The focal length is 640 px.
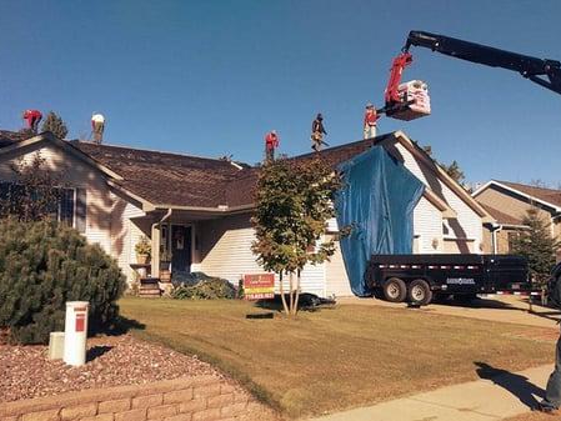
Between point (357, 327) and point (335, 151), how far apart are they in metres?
12.4

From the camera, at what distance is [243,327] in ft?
39.1

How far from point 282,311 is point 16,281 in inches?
305

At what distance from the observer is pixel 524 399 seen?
788 centimetres

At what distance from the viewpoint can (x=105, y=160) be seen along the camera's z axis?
2475cm

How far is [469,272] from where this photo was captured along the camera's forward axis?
1844 centimetres

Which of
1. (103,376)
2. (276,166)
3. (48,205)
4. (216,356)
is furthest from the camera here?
(48,205)

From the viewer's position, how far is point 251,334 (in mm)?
11255

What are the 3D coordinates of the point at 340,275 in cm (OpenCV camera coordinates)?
(198, 214, 2116)

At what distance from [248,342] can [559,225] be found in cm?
3474

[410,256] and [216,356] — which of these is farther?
[410,256]

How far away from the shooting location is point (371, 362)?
956 centimetres

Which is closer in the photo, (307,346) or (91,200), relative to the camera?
(307,346)

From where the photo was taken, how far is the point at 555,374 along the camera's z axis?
7.03 m

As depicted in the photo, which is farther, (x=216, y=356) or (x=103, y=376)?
(x=216, y=356)

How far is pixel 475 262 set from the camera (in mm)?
18404

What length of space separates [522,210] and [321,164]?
31.5 m

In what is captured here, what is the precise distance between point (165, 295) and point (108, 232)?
3.65 meters

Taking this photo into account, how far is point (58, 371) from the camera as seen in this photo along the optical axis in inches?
281

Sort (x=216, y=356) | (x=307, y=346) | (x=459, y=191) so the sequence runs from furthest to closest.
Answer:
(x=459, y=191) → (x=307, y=346) → (x=216, y=356)

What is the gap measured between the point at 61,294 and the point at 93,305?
0.56 meters

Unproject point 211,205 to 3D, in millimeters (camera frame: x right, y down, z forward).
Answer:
(-2351, -171, 21990)

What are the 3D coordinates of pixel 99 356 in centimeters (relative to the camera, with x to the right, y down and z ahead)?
(-226, 183, 804)
